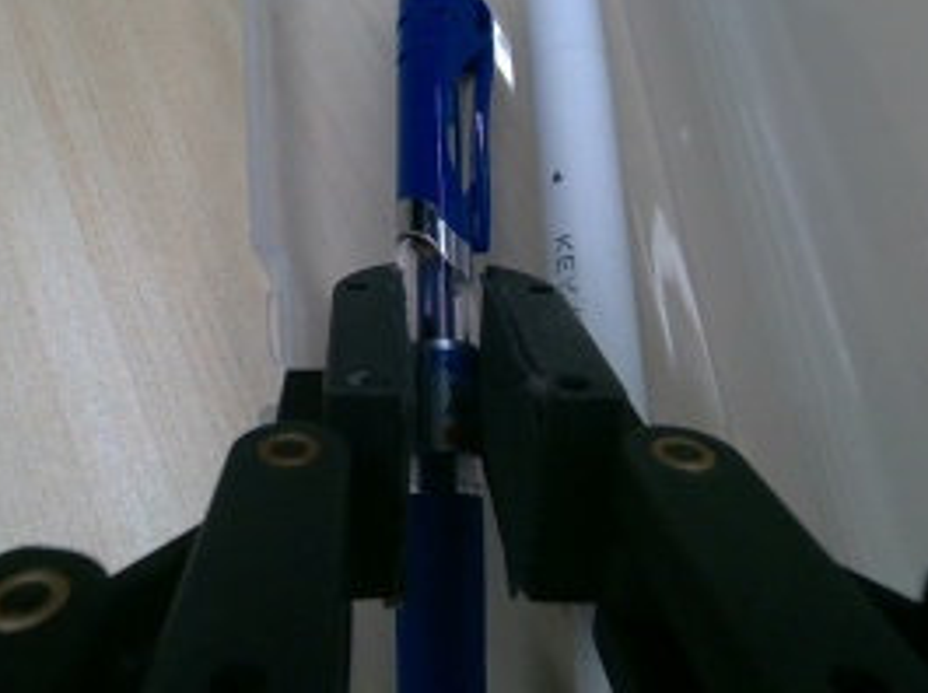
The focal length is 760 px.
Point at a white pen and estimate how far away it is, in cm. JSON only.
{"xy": [576, 117], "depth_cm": 11.9}
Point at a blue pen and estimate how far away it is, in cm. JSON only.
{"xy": [446, 78], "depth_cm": 10.4}
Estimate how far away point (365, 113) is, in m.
0.13
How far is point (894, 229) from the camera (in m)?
0.13
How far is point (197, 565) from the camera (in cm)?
5.5
